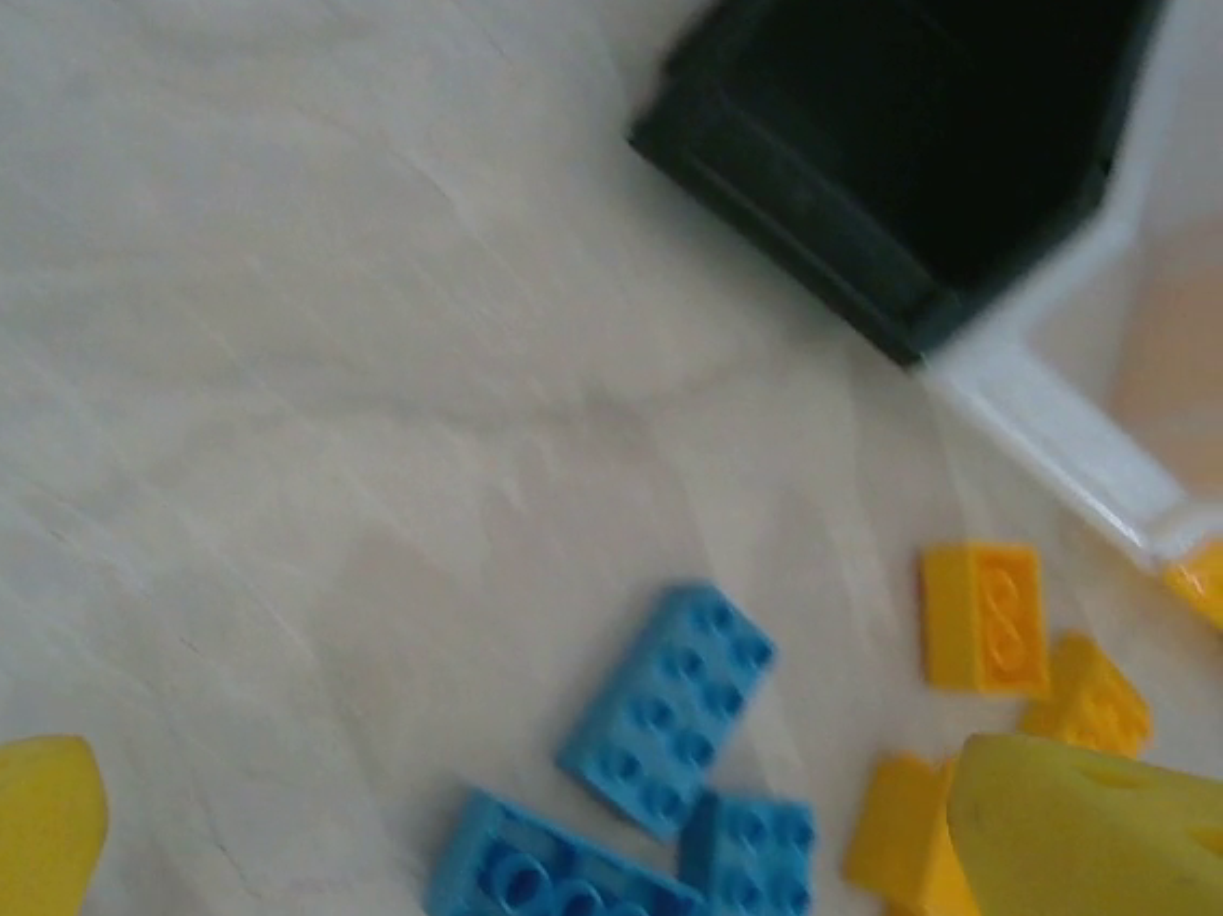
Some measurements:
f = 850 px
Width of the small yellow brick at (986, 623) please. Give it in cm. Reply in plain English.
The small yellow brick at (986, 623): about 3.8 cm.
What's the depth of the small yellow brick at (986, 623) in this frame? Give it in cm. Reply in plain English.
The depth is 27.5 cm.
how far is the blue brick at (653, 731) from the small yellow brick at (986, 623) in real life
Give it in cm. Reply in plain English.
13.2 cm or so.
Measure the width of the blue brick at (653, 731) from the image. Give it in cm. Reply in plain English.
Something like 3.4 cm.
